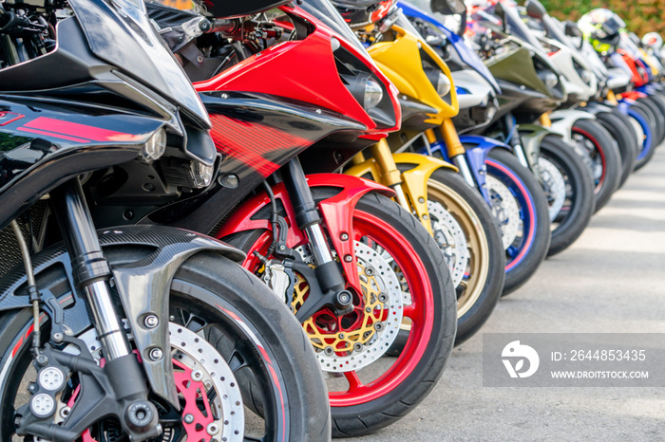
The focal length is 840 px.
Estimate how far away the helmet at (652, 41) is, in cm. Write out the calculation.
Edges: (643, 36), (662, 45)
Actual span ≈ 35.4 cm
Apparent span = √((662 − 643)² + (45 − 36)²) = 21 px
Distance = focal length × actual span / apparent span = 840 × 35.4 / 21 = 1416.0 cm
